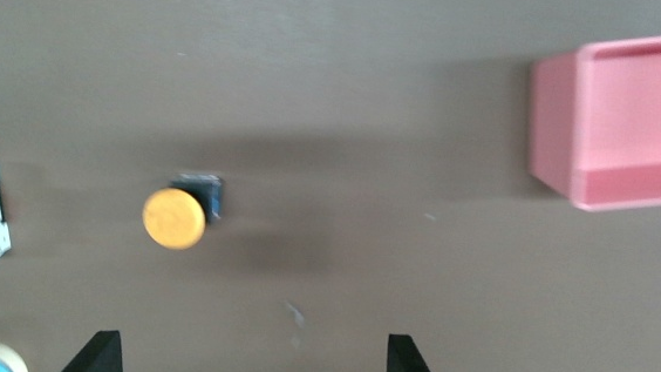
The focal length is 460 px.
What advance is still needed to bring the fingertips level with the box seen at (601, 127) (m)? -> 0.211 meters.
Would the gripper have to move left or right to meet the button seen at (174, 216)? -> Left.
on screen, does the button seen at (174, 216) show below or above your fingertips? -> Above.
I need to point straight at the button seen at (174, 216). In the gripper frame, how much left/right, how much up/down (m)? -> Left 0.062 meters, then up 0.022 meters.
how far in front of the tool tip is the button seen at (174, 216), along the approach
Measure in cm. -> 13.4 centimeters.
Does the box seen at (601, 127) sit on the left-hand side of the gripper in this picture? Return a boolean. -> False
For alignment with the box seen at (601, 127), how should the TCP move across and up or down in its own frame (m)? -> Right 0.268 meters, then up 0.080 meters.
